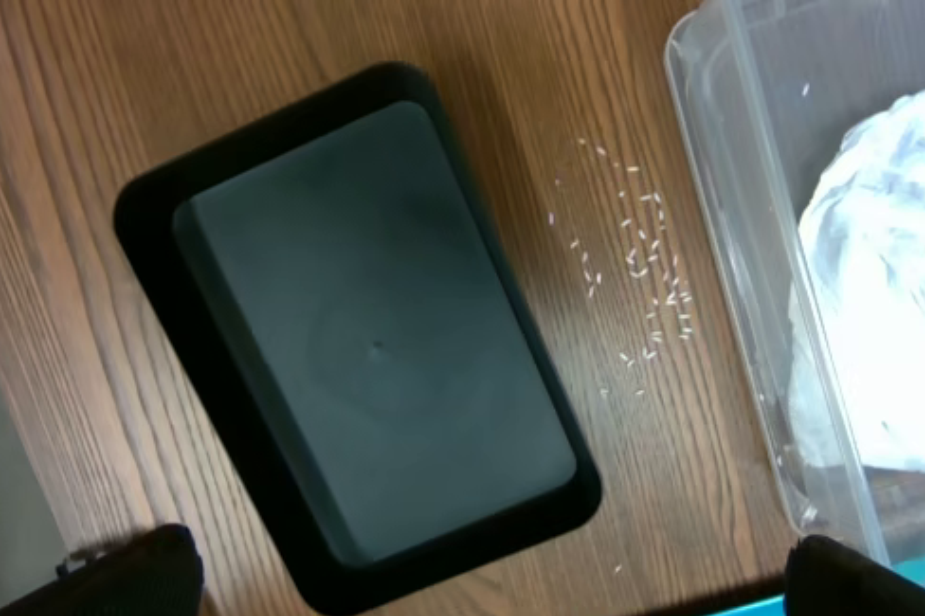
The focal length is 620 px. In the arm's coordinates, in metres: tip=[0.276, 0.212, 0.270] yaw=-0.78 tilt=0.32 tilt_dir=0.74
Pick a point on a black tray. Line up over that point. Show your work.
Black tray: pixel (308, 237)
Where the gripper would land: (487, 336)
Gap right in the picture: about -0.106 m
Gap up in the picture: about 0.058 m
Picture right, in the arm's axes = (cos(yaw), sin(yaw)) = (cos(-0.78), sin(-0.78)) = (0.711, -0.703)
Picture up, in the arm's axes = (-sin(yaw), cos(yaw)) = (0.703, 0.711)
Move = gap right * picture right + gap up * picture up = -0.106 * (0.711, -0.703) + 0.058 * (0.703, 0.711) = (-0.035, 0.116) m
Target = tip + move = (0.276, 0.212) + (-0.035, 0.116) = (0.241, 0.328) m
Length of the move = sqrt((-0.035)^2 + 0.116^2) = 0.121 m
Already lined up (within 0.02 m)? 0.121 >= 0.02, so no
